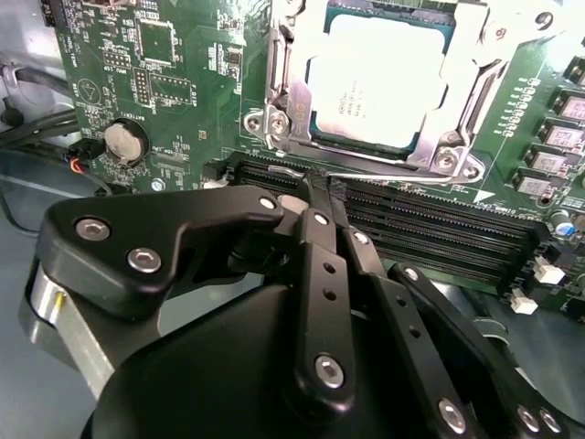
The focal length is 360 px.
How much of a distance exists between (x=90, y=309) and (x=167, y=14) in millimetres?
125

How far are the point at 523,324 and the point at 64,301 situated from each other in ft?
0.618

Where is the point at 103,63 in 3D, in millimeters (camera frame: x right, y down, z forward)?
(-85, -70, 164)

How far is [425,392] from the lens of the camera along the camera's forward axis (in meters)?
0.067

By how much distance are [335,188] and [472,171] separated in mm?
57

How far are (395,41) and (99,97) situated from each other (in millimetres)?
139

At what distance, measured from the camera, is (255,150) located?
16.9cm

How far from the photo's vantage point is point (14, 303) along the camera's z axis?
15.2 centimetres

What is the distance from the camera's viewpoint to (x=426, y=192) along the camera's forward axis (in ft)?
0.521

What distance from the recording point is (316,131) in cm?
14.7

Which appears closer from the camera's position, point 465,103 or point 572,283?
point 465,103

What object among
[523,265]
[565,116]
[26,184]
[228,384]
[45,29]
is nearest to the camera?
[228,384]

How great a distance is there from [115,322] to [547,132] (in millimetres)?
148

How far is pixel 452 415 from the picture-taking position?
65 mm

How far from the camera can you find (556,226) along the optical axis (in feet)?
0.473

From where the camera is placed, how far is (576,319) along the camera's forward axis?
175 millimetres

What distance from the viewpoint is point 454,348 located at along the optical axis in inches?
3.79

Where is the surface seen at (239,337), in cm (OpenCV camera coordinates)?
(-1.0, 2.3, 7.1)

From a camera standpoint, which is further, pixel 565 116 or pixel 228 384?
pixel 565 116

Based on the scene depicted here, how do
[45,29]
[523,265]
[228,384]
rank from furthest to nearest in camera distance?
[45,29]
[523,265]
[228,384]

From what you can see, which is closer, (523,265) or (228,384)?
(228,384)

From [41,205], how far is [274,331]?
187mm

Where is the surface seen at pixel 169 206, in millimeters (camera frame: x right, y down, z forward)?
(-30, -3, 89)
